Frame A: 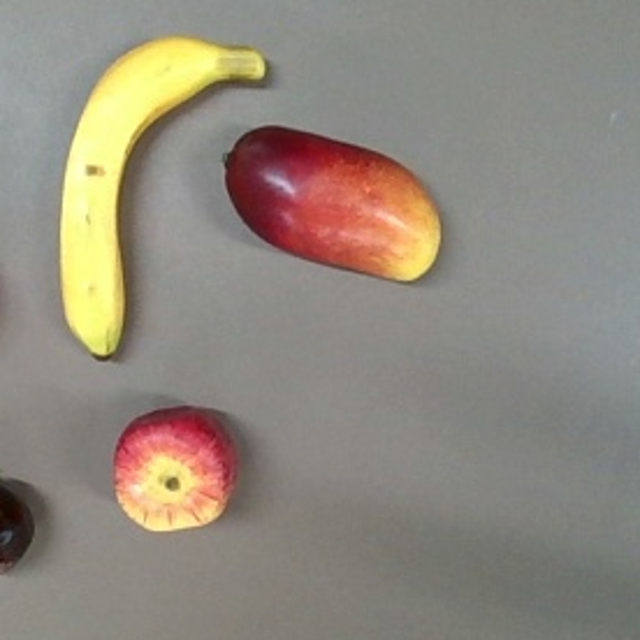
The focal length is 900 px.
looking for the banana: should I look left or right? left
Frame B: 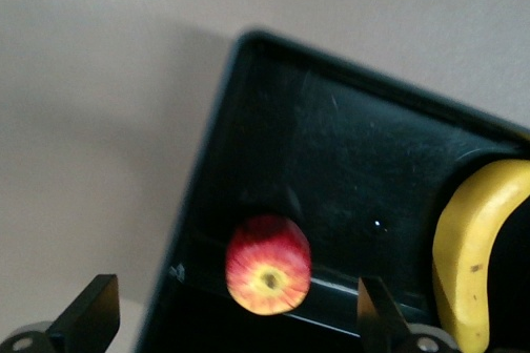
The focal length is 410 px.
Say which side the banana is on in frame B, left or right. right
